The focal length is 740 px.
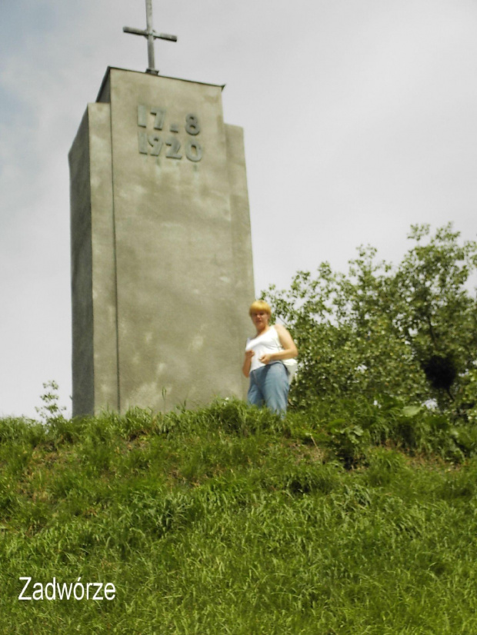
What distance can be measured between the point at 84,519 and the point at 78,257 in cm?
474

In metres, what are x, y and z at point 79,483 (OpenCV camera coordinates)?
(-1.35, 1.42, 6.33)

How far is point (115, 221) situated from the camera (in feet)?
30.8

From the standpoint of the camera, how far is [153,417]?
7.93 metres

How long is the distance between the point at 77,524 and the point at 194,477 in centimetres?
113

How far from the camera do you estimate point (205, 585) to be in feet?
15.9

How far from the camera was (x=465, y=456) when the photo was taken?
24.2 ft

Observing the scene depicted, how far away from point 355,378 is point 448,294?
592cm

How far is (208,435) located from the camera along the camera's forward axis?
7184 mm

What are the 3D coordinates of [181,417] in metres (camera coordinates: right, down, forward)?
(-0.58, 1.03, 7.62)

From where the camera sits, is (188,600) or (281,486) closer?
(188,600)

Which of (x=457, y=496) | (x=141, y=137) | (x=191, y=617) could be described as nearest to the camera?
(x=191, y=617)

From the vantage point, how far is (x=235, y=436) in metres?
7.21

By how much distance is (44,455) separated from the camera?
718cm

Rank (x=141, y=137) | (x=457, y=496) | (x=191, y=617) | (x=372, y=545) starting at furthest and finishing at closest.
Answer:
(x=141, y=137)
(x=457, y=496)
(x=372, y=545)
(x=191, y=617)

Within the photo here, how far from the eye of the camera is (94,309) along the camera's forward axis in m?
9.06

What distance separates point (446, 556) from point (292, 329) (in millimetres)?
14901

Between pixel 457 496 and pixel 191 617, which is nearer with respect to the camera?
pixel 191 617

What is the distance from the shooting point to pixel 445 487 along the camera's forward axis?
21.0 feet

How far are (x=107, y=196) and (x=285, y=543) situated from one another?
559cm

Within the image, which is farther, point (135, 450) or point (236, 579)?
point (135, 450)

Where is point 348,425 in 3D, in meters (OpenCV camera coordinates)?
(1.09, 1.07, 7.33)

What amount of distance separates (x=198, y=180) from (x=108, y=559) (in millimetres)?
5914
